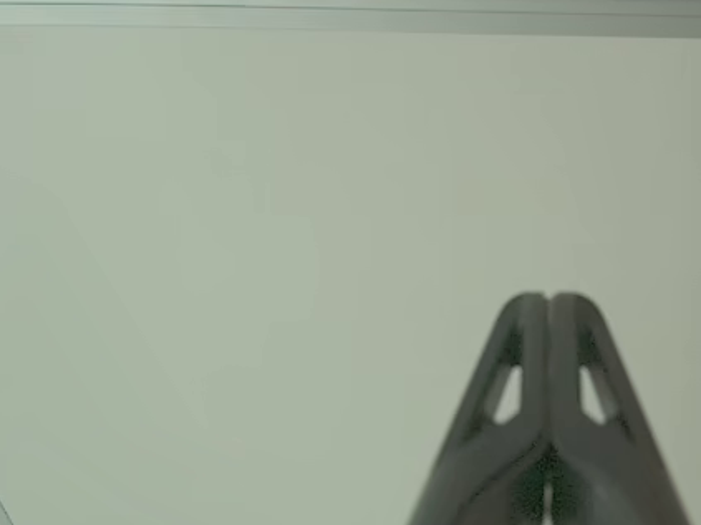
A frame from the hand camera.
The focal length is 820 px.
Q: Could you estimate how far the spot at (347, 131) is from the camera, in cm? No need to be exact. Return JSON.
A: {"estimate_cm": 75}
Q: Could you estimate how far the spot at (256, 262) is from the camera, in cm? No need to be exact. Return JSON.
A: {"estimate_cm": 87}
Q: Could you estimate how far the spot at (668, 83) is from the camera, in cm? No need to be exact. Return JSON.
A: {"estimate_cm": 65}
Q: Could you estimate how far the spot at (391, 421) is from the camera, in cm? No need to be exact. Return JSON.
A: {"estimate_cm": 96}
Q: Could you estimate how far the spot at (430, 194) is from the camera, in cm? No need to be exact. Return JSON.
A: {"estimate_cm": 77}
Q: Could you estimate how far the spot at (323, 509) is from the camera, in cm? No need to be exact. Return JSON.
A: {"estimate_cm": 109}
